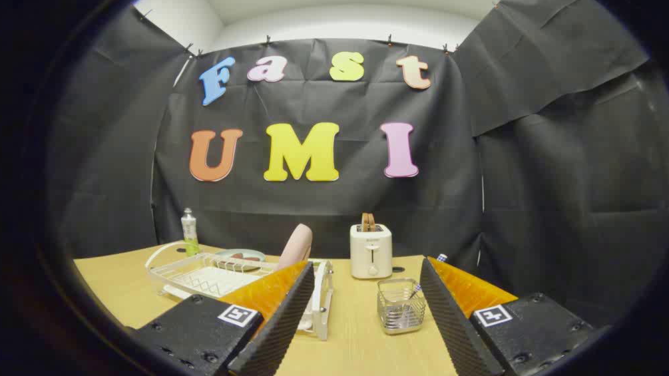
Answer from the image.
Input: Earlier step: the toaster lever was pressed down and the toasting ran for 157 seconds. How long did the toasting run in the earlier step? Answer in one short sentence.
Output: The toasting ran for 157 seconds.
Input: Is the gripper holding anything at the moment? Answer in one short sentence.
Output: No, the gripper is open and isn't holding anything.
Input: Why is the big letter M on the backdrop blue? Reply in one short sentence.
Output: The big letter M is actually yellow, not blue.
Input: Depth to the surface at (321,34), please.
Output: 1.037 m
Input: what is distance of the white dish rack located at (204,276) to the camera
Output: 0.486 m
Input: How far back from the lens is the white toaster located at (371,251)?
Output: 0.589 m
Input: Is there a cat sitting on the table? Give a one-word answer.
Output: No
